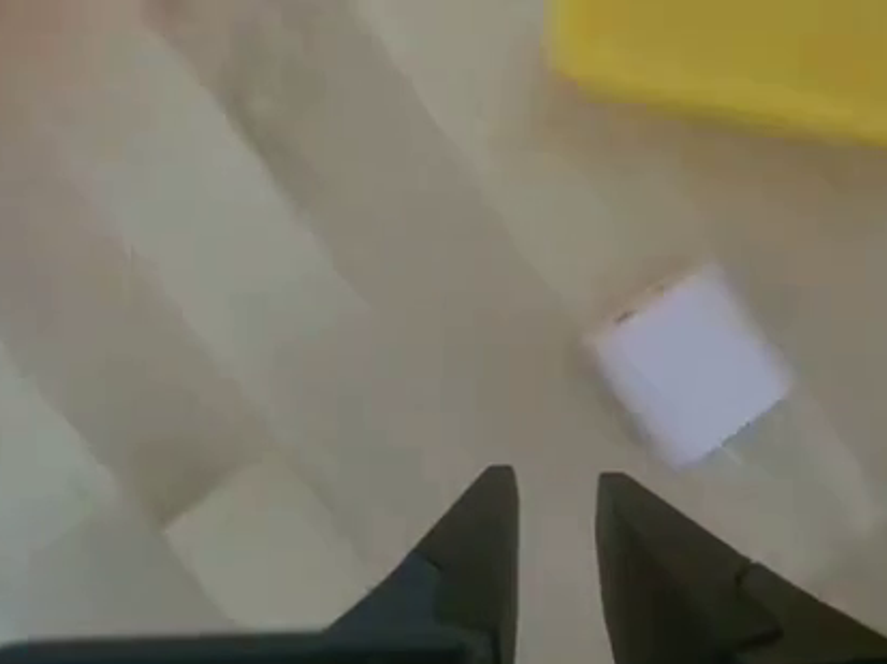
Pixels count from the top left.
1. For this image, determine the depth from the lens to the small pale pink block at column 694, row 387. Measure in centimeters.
Approx. 19.4 centimeters
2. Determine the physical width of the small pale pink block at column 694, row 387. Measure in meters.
Approx. 0.044 meters
